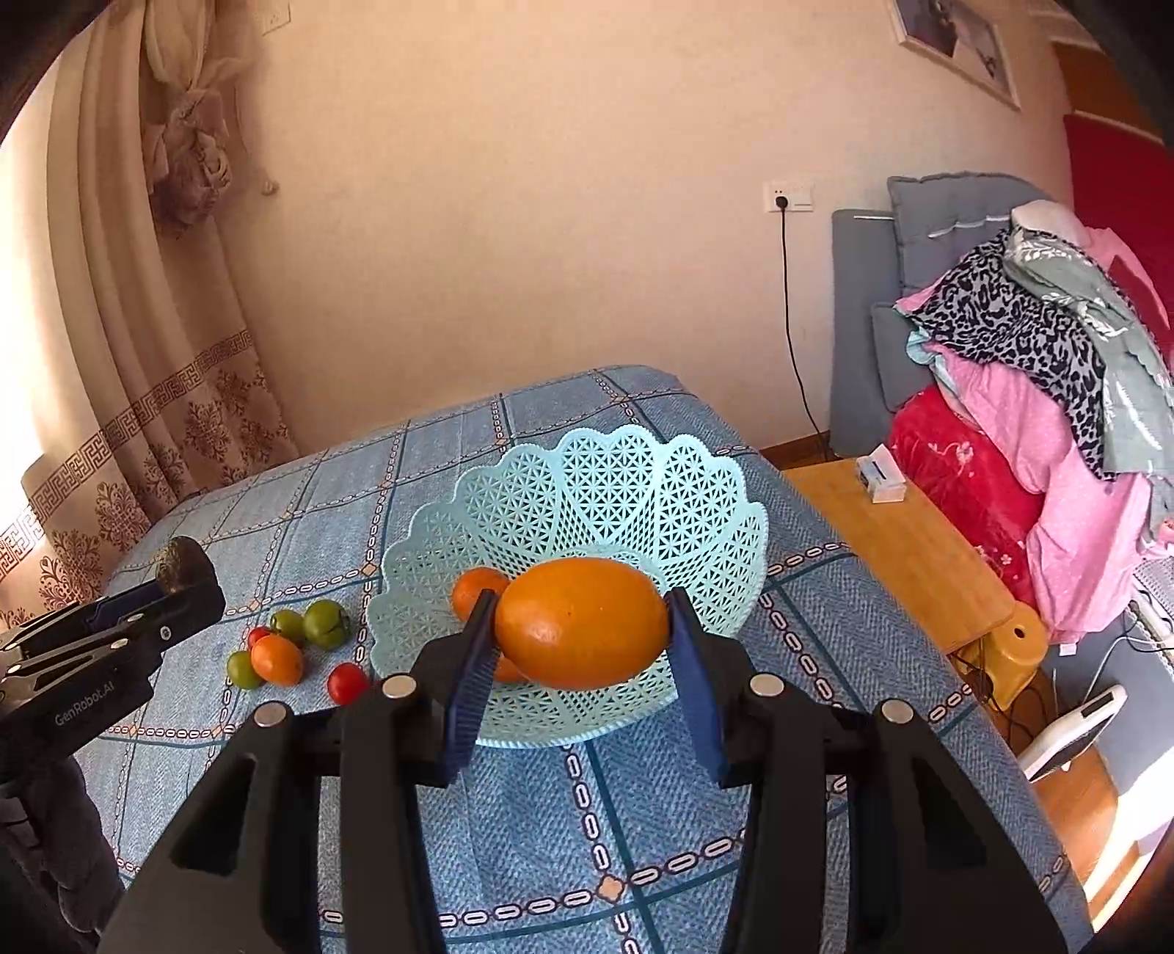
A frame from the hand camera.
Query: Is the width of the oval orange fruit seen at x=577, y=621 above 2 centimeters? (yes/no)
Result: Yes
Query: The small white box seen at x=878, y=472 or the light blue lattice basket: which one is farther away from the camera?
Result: The small white box
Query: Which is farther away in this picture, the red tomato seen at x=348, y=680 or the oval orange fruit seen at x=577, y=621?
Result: The red tomato
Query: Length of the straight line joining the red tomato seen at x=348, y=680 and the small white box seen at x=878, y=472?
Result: 107.9 centimeters
